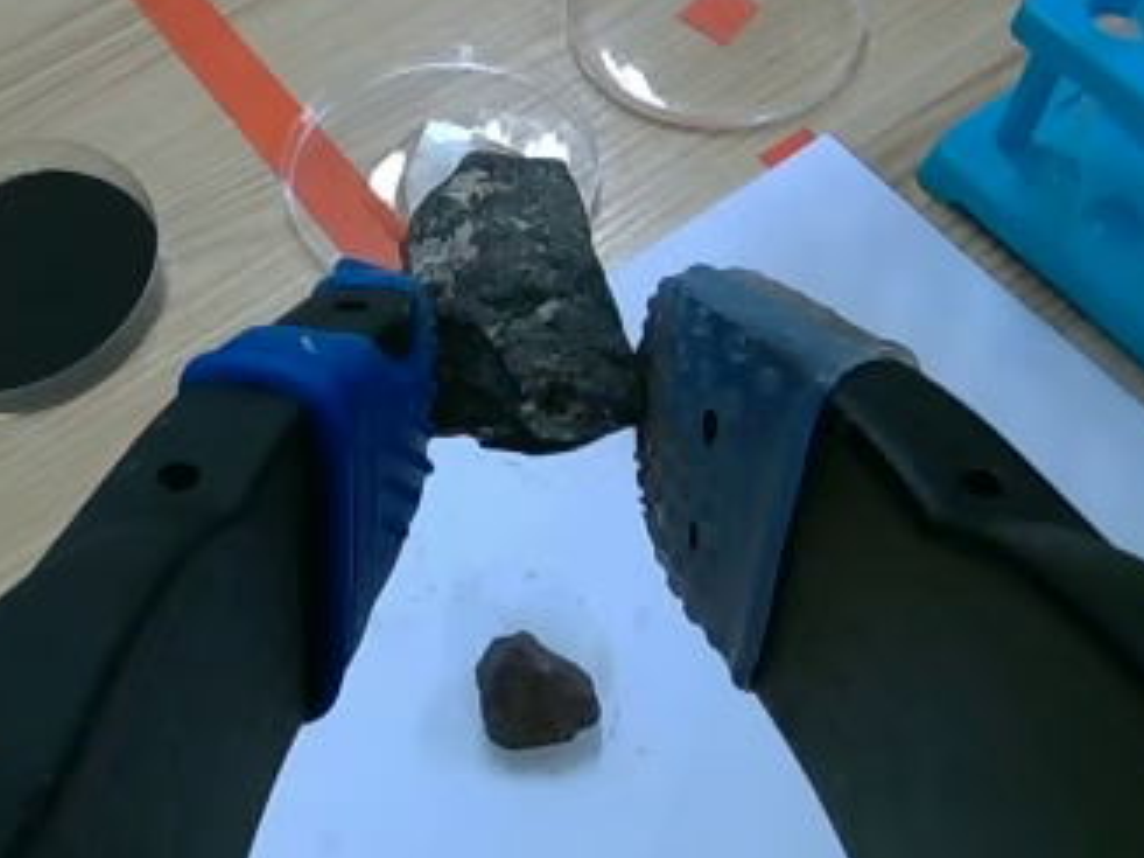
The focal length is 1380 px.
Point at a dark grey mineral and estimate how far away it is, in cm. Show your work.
Position in the image: (537, 695)
Edges: (525, 634), (547, 744)
Apparent span = sqrt((547 - 525)^2 + (744 - 634)^2) = 112 px
True span: about 2.4 cm
Depth = focal length * true span / apparent span = 1380 * 2.4 / 112 = 29.6 cm
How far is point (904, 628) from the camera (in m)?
0.101
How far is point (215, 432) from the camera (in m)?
0.109
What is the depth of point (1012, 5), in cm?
42.4
